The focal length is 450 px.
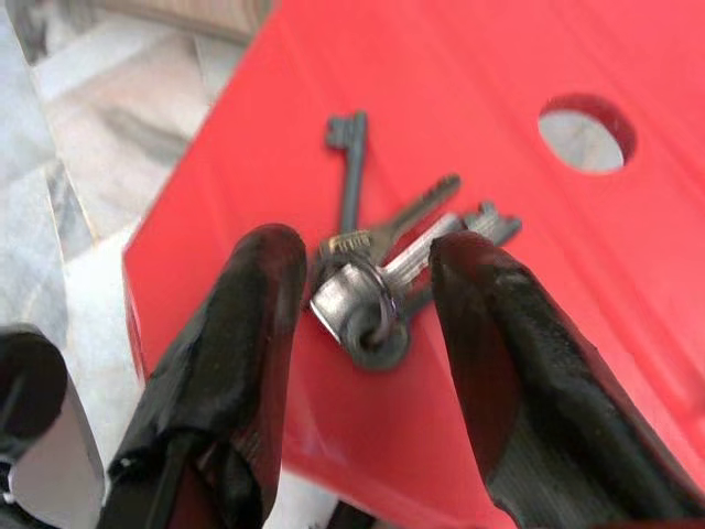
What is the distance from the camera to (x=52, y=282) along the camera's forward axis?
65.0cm

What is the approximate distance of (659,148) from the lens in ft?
0.459

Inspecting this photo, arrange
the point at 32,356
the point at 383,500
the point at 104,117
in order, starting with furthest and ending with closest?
the point at 104,117 > the point at 32,356 > the point at 383,500

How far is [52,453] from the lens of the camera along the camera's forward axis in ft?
1.118

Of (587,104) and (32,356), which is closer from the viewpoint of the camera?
(587,104)

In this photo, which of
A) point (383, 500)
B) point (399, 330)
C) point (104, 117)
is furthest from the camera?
point (104, 117)

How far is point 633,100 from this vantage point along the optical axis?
0.483ft

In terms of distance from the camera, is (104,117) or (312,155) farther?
(104,117)

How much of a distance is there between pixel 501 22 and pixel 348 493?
0.537 ft

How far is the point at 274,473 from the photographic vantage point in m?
0.067

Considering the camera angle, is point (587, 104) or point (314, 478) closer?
point (314, 478)

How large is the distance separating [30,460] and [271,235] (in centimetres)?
34.4

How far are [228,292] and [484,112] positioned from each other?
11.7 cm

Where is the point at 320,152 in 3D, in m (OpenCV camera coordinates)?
(-0.011, -0.035, 0.152)

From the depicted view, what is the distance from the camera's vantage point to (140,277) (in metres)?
0.144

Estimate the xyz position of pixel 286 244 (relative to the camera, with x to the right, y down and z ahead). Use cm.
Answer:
(-1.4, -0.3, 9.8)

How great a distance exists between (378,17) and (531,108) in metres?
0.069

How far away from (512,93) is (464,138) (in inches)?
0.99

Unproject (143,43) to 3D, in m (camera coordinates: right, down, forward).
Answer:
(-0.377, -0.383, 0.800)

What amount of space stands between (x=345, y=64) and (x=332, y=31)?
0.018m

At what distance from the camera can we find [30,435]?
1.028 feet

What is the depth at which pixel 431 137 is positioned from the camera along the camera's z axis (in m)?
0.149

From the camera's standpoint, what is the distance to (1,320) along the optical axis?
25.08 inches
